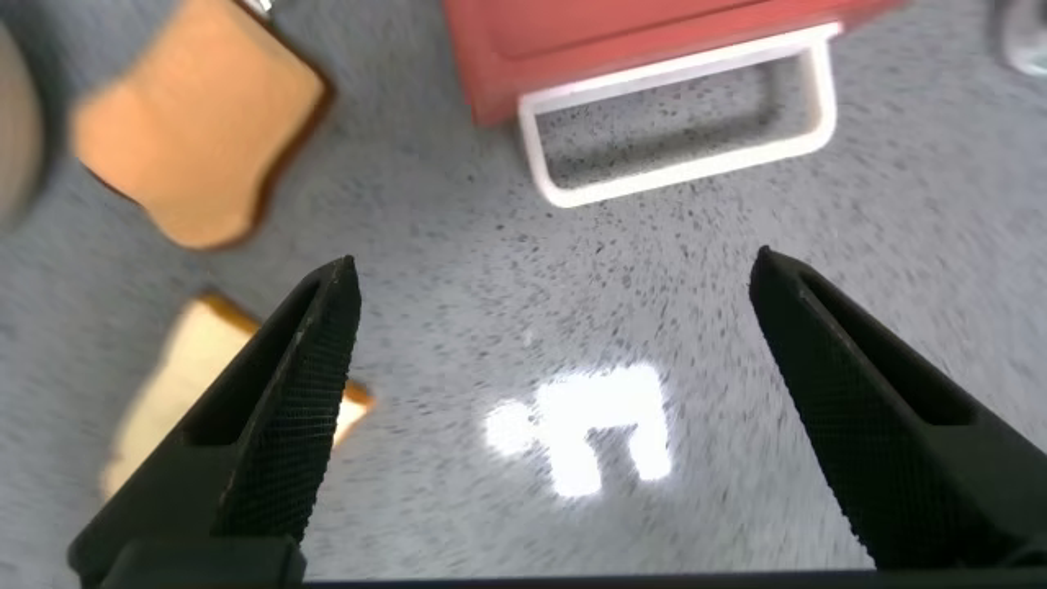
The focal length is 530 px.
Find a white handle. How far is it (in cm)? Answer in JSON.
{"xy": [805, 43], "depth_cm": 24.5}
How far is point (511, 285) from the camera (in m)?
0.30
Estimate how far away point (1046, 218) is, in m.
0.31
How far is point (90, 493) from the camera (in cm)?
30.8
